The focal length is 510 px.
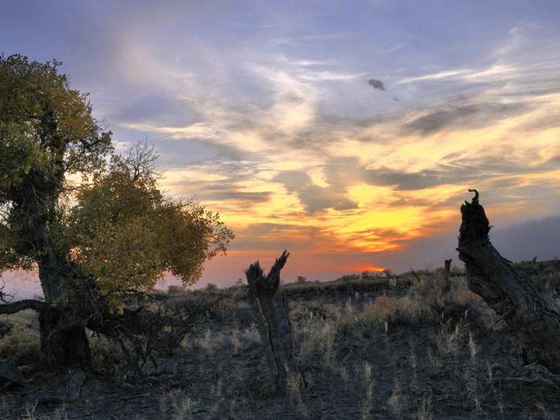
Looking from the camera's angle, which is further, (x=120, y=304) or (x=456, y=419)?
(x=120, y=304)

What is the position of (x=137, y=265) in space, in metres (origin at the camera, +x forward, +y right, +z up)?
(13.42, -3.88, -1.50)

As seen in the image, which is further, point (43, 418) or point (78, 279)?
point (78, 279)

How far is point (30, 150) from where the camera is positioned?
47.9 ft

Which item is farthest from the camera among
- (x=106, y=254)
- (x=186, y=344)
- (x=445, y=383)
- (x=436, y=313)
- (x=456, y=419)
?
(x=186, y=344)

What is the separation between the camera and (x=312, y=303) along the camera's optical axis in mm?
27902

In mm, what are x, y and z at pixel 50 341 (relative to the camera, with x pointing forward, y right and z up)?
(16259, -7661, -4407)

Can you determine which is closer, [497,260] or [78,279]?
[497,260]

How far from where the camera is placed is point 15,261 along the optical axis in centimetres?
1699

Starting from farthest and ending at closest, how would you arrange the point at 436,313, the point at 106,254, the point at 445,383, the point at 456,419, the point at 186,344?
1. the point at 186,344
2. the point at 436,313
3. the point at 106,254
4. the point at 445,383
5. the point at 456,419

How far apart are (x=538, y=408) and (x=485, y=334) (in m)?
5.96

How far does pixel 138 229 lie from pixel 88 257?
1.72 m

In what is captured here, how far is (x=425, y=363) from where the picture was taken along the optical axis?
13064 millimetres

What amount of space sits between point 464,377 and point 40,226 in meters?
13.1

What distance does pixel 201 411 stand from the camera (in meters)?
11.0

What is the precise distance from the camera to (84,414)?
37.9 ft

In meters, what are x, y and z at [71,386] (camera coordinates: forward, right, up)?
(13.54, -5.77, -4.88)

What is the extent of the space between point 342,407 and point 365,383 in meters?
1.80

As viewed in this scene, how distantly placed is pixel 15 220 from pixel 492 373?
14.3 meters

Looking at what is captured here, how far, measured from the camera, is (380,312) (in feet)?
57.6

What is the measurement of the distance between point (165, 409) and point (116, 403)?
1.87 metres

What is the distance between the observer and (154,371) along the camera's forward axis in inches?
605

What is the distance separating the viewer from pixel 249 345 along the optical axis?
683 inches
